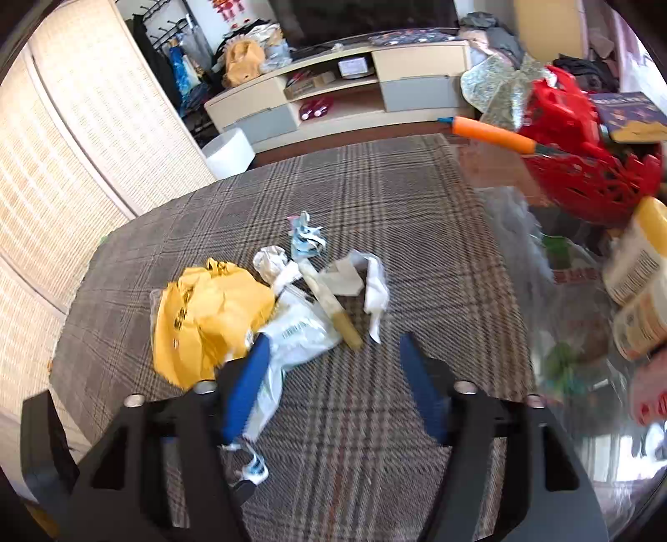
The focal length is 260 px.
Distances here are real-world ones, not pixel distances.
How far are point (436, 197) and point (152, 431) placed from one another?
11.46 inches

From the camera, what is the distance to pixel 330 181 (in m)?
0.324

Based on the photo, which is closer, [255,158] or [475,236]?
[475,236]

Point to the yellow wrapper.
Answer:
(208, 321)

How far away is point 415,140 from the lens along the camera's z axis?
33.0cm

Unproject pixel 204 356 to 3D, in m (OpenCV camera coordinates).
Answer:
(-0.079, 0.050, 0.138)

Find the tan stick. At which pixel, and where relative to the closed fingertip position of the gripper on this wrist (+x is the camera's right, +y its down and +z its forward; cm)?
(333, 308), offset (-0.1, -1.0, 6.6)

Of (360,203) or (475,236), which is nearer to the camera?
(475,236)

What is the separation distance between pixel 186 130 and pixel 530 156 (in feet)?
4.078

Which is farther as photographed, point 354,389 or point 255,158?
point 255,158

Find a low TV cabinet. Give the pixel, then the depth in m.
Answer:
[333,96], 1.322 m

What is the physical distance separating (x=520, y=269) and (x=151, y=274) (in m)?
0.542

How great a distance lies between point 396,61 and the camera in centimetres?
87.0

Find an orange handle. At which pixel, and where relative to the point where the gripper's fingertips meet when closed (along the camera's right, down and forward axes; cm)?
[492, 135], offset (15.7, -17.5, 6.3)

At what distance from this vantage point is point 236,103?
1.125m

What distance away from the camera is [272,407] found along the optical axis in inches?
6.09

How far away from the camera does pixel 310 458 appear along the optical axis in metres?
0.147

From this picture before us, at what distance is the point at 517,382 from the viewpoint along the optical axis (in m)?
0.132

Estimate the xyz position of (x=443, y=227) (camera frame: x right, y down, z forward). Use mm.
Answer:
(106, -45, 227)

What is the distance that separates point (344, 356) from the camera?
187 mm

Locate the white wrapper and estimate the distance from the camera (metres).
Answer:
(296, 333), 0.189 metres

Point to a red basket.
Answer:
(583, 166)

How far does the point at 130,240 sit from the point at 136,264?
0.149 meters
